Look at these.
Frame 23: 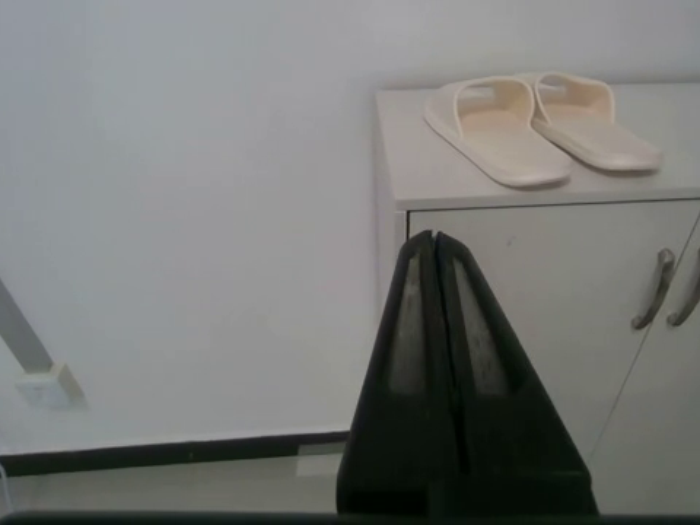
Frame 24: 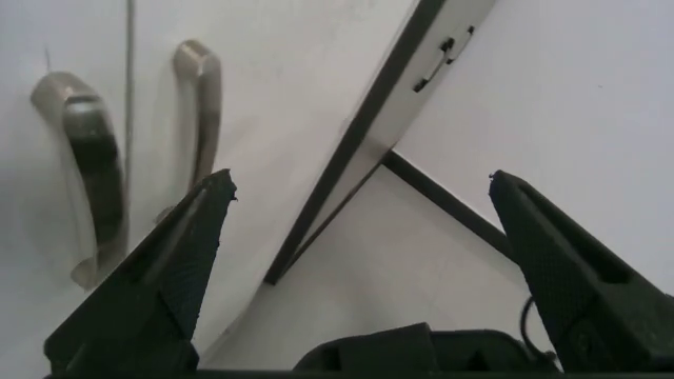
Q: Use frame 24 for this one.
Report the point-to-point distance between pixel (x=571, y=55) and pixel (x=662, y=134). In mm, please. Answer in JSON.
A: {"value_mm": 276}
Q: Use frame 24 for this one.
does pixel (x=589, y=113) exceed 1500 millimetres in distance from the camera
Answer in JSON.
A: {"value": false}
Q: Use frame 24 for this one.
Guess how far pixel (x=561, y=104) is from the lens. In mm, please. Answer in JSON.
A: {"value_mm": 832}
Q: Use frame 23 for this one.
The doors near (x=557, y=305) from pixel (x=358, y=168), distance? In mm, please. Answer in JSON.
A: {"value_mm": 277}
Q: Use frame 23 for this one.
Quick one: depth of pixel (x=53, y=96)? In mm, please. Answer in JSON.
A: {"value_mm": 490}
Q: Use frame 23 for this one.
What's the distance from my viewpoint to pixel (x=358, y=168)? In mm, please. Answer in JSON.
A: {"value_mm": 537}
